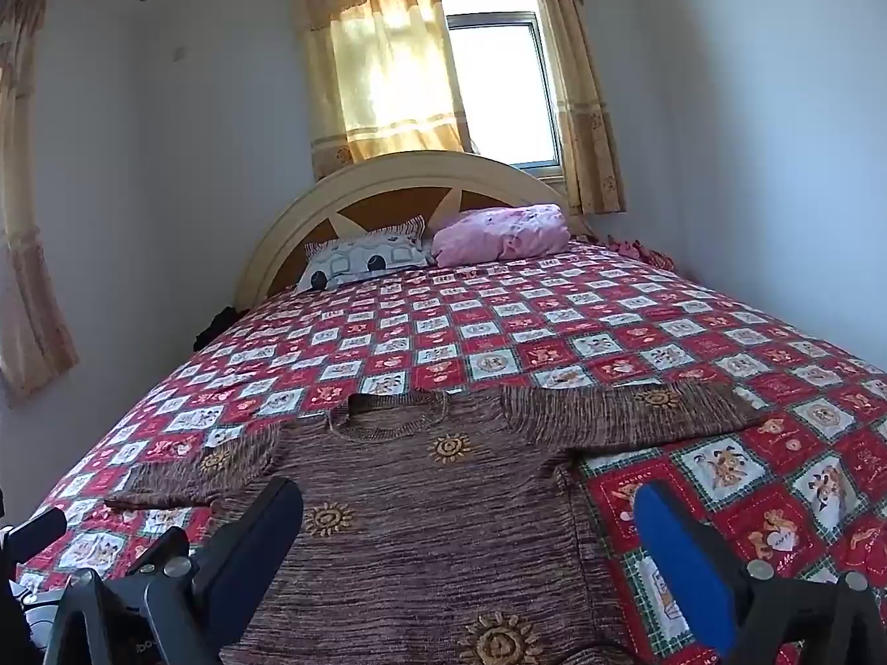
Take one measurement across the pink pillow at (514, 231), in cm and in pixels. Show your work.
Actual size ≈ 53.4 cm
Edges: (432, 242), (566, 225)
Apparent size = √((566 - 432)² + (242 - 225)²) = 135 px
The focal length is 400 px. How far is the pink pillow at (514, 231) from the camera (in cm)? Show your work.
Distance = focal length · actual size / apparent size = 400 · 53.4 / 135 = 158.2 cm
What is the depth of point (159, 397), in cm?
77.4
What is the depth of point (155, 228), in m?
1.65
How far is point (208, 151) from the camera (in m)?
1.57
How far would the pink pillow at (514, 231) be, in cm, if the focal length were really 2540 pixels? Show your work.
Distance = focal length · actual size / apparent size = 2540 · 53.4 / 135 = 1004.7 cm
